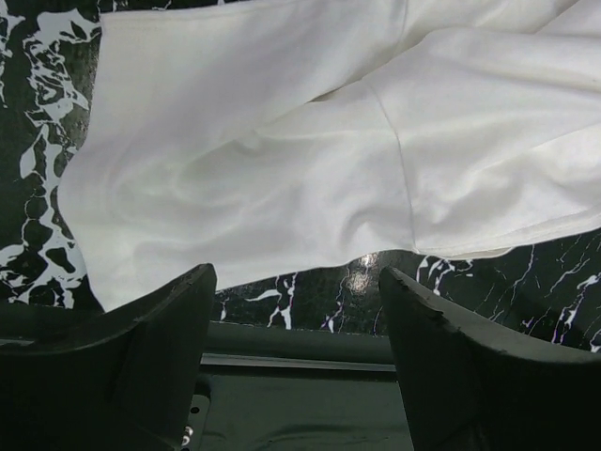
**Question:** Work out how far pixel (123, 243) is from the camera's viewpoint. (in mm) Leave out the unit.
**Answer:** 206

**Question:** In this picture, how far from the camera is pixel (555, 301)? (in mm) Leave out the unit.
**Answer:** 324

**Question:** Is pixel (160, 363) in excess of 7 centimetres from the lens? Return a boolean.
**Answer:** true

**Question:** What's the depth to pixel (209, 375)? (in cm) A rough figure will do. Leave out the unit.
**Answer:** 26

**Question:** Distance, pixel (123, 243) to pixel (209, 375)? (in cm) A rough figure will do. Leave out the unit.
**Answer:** 12

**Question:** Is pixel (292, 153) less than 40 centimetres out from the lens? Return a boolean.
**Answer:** true

